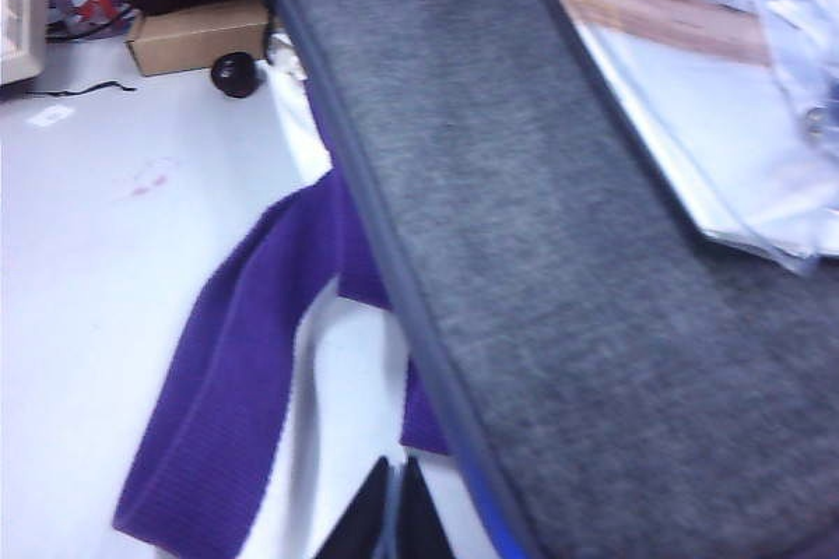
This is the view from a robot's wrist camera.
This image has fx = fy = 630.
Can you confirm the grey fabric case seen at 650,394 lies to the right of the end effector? yes
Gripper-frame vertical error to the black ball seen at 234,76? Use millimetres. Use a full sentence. The gripper's vertical error to the black ball seen at 234,76, expressed in its own frame, is 53 mm down.
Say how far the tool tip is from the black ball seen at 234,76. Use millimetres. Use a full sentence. The gap between the jaw tips and the black ball seen at 234,76 is about 366 mm.
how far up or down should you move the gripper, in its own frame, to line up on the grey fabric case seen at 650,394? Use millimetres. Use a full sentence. The gripper's vertical error to the grey fabric case seen at 650,394, expressed in its own frame, is 26 mm down.
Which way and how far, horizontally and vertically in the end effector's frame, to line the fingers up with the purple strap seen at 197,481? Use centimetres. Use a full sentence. The in-plane displacement from the gripper axis to the purple strap seen at 197,481 amounts to 6.4 cm to the left and 7.2 cm down.
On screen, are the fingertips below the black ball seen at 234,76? Yes.
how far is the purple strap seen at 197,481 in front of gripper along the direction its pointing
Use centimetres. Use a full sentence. The forward distance from the fingertips along the gripper's pointing direction to the purple strap seen at 197,481 is 5.0 cm.
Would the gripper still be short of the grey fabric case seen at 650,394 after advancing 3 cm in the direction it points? yes
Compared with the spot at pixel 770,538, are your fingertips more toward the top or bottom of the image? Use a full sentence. The fingertips are closer to the top edge than the spot at pixel 770,538.
